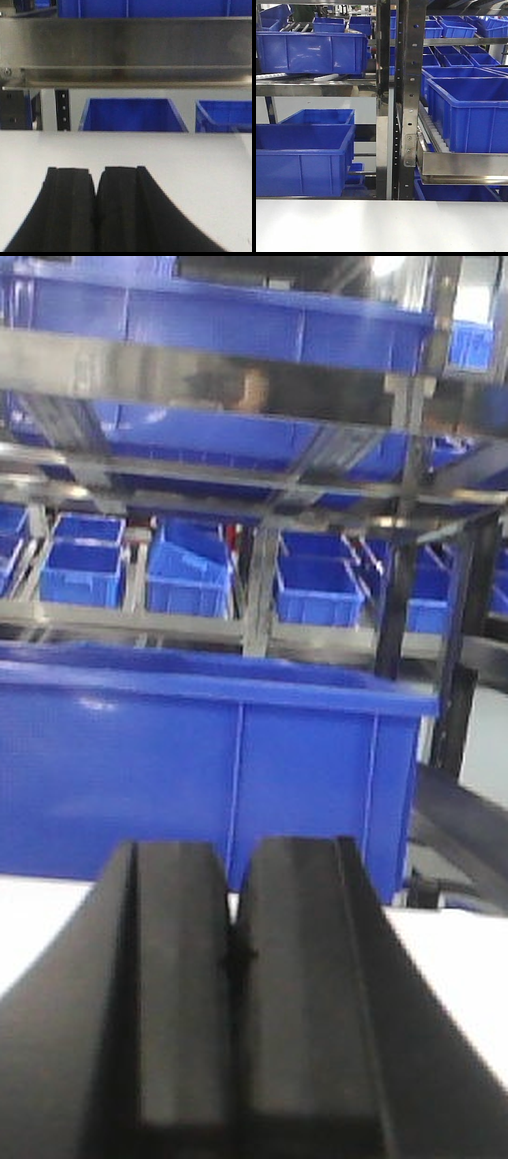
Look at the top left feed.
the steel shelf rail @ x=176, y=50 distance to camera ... 53.6 cm.
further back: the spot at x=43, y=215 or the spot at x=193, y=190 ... The spot at x=193, y=190.
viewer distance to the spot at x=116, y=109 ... 144.5 cm.
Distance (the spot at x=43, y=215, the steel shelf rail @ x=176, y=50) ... 47.3 cm.
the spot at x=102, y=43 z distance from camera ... 52.9 cm.
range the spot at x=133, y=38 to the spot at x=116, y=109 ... 92.1 cm.
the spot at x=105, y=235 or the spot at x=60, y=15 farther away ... The spot at x=60, y=15.
